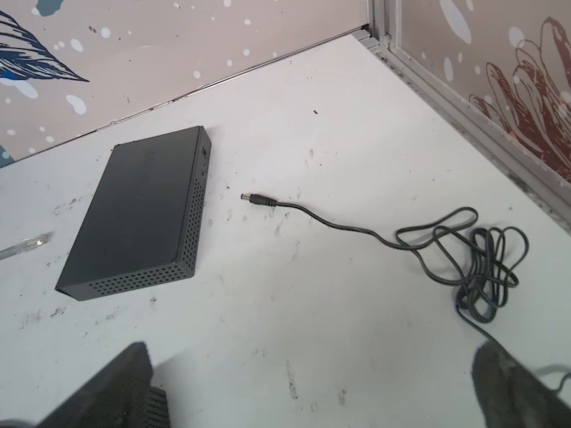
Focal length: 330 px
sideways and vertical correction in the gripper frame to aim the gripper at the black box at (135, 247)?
Left 14.5 cm; down 8.7 cm
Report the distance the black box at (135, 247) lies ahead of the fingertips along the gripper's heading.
15.4 cm
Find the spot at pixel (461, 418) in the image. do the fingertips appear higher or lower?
Higher
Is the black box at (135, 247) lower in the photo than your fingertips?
No
